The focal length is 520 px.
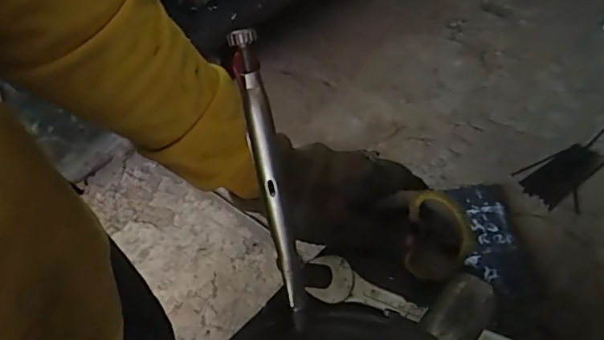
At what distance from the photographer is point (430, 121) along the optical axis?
1.729 m

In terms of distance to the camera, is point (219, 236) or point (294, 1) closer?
point (219, 236)

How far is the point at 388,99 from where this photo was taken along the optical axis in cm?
179.9

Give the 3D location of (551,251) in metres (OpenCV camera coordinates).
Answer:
(0.658, 0.216, 1.376)

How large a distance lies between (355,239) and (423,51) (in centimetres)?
169.3

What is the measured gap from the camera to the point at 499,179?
1543mm

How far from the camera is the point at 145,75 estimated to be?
12.60 inches

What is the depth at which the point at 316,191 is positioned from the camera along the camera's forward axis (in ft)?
1.198

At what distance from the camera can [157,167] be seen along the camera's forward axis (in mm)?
1585

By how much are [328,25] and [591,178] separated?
3.456ft

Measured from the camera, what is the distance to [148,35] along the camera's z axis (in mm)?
317

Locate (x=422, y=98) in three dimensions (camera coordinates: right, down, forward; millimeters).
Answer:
(417, -247, 1789)

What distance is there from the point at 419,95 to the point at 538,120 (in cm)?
38.8

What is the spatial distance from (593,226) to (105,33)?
138.6cm

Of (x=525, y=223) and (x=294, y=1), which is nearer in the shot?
(x=525, y=223)

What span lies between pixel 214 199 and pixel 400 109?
72.0cm

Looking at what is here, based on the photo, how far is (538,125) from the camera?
5.408 feet

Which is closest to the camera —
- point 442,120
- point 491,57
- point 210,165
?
point 210,165

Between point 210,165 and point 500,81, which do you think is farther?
point 500,81

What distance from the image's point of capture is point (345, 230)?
36.8 cm

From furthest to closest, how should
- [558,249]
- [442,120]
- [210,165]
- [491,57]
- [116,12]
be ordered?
[491,57]
[442,120]
[558,249]
[210,165]
[116,12]

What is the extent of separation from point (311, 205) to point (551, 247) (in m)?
1.220

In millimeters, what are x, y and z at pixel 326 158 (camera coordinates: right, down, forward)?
(19, -9, 399)
